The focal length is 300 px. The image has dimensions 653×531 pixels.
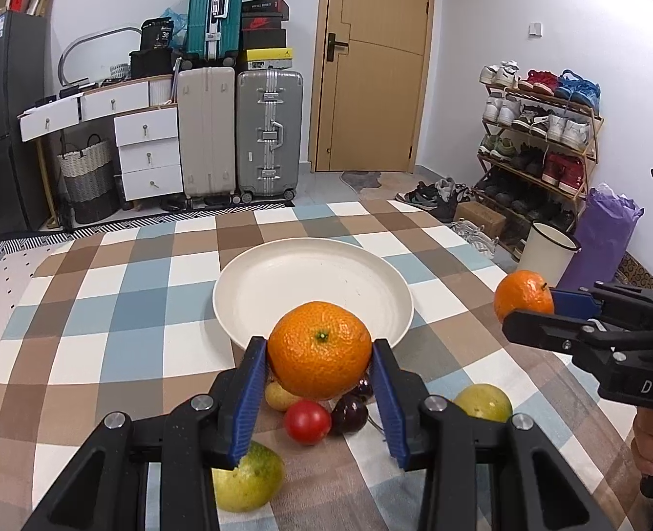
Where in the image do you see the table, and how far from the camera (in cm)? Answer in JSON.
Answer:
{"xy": [131, 303], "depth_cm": 28.1}

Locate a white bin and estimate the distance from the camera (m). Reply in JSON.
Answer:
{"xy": [546, 254], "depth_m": 0.961}

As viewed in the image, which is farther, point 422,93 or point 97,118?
point 422,93

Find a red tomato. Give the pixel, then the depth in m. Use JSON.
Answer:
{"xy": [307, 421], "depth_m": 0.176}

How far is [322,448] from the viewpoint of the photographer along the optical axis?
0.18 metres

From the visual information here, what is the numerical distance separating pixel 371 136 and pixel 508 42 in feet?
4.24

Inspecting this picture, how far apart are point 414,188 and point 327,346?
2.20 m

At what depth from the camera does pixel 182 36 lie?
109.2 cm

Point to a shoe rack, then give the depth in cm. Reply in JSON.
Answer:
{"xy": [537, 127], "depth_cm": 104.2}

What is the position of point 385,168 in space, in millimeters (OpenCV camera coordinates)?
(491, -801, 2368)

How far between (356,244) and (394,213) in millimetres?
145

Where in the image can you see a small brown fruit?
(278, 396)

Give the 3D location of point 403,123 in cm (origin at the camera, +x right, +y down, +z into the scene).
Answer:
(62.6, -114.1, 217.7)

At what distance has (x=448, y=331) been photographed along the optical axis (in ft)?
0.96

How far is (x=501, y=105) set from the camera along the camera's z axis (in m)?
1.20

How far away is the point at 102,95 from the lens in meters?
0.98

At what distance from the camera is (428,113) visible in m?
2.16

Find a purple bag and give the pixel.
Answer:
(605, 234)

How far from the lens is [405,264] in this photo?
1.285 feet

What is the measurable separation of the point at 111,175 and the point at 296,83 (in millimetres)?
1135

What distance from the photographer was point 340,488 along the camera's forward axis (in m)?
0.16

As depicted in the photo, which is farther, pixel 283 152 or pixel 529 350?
pixel 283 152
